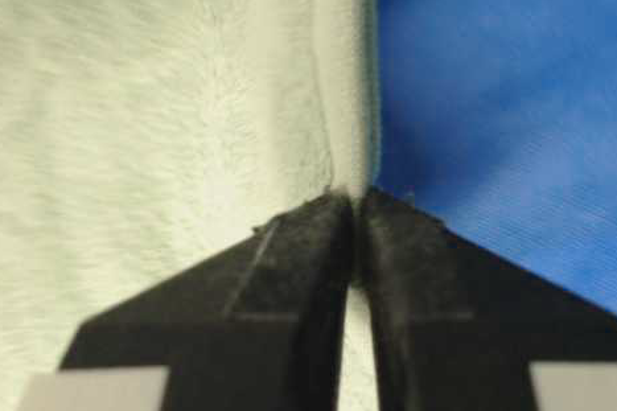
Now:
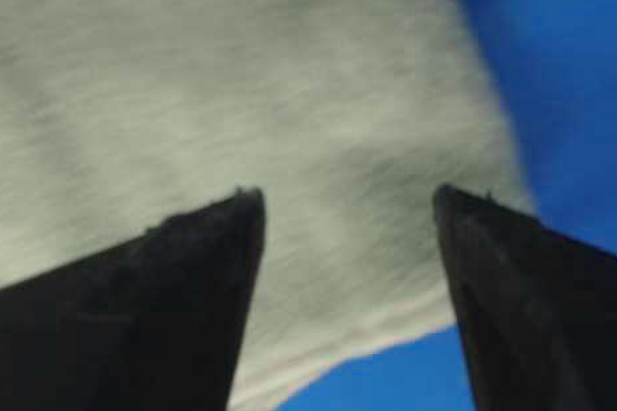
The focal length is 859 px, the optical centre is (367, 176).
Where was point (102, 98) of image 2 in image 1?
out of view
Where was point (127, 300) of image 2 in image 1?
on the gripper
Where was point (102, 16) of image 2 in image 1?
out of view
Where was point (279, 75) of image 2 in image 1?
out of view
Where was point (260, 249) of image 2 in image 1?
on the gripper
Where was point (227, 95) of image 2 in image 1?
out of view
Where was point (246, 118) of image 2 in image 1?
out of view
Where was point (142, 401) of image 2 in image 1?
on the gripper
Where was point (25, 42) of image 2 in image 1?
out of view
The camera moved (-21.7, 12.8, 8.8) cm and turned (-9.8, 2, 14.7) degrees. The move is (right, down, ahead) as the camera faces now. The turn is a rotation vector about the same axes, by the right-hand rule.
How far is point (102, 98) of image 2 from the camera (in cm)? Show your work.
Match in image 1: out of view, so can't triangulate
Estimated depth ≈ 20.6 cm
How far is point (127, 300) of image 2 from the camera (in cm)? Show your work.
Match in image 1: it moves with the camera, so can't triangulate
Estimated depth ≈ 9.5 cm
